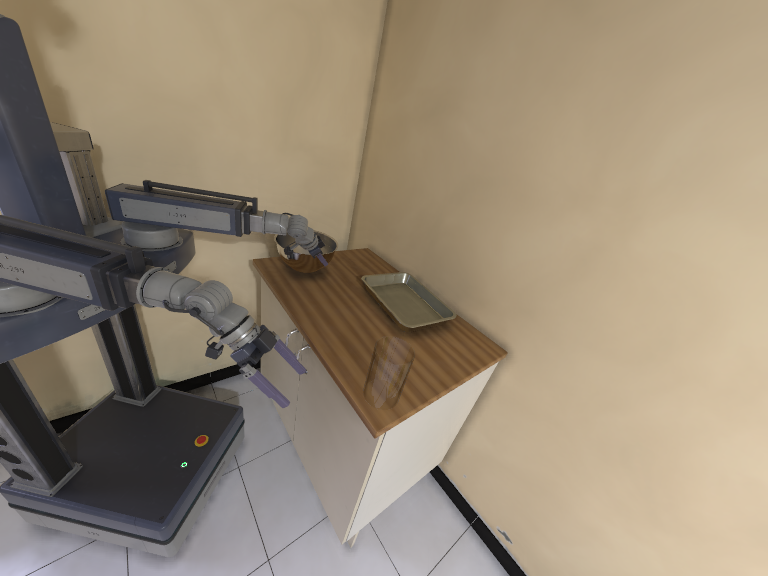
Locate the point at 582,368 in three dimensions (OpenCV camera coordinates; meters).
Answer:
(0.611, 0.248, 0.875)

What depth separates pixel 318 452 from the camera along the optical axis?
3.579 ft

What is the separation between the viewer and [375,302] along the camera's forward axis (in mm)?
1150

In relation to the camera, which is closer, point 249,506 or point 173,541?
point 173,541

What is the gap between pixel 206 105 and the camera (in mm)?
1038

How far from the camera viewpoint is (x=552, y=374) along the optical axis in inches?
37.31

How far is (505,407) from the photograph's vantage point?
1.105 meters

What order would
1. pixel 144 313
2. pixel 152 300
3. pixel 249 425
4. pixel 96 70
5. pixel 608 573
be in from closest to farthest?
pixel 152 300 < pixel 96 70 < pixel 608 573 < pixel 144 313 < pixel 249 425

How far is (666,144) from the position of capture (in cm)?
66.2

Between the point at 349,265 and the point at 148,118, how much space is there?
0.888 meters

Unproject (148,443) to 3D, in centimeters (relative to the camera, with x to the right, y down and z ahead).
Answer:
(-92.3, 61.0, 111.5)

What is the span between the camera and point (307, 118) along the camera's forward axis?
1.267 metres

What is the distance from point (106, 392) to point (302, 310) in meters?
1.159

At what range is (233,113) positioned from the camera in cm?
109.8

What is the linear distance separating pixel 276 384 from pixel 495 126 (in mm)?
1423

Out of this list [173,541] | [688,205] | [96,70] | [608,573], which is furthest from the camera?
[173,541]

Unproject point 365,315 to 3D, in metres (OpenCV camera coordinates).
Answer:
(-0.069, 0.102, 1.060)

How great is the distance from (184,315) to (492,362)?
1.411 m

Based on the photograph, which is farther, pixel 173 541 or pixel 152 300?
pixel 173 541

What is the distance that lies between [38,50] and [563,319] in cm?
168.0

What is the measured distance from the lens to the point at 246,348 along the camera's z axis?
1.738ft

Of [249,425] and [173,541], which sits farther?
[249,425]

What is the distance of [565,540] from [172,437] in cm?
153.4
